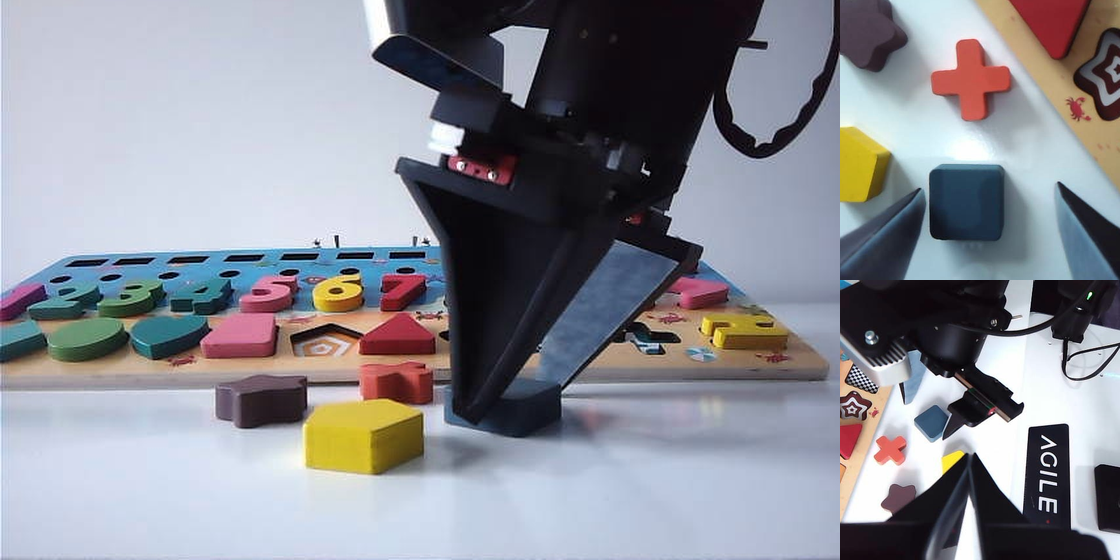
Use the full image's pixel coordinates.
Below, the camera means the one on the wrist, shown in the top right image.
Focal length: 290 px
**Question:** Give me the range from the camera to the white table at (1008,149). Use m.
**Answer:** The depth is 0.148 m.

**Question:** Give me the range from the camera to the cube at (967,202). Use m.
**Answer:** The depth is 0.141 m.

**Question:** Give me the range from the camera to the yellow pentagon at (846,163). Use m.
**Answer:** The depth is 0.149 m.

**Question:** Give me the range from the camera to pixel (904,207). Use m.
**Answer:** The depth is 0.104 m.

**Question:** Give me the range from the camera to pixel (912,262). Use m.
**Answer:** The depth is 0.165 m.

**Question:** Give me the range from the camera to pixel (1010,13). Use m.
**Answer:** The depth is 0.131 m.

